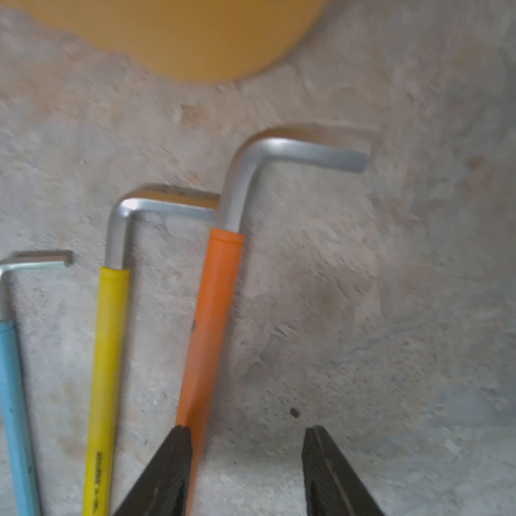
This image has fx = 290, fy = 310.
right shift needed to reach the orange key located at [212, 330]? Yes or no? No.
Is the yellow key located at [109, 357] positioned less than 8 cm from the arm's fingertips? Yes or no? Yes.
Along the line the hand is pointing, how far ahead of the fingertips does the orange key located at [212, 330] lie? The orange key located at [212, 330] is 1.6 cm ahead.
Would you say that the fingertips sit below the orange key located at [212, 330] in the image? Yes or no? Yes.
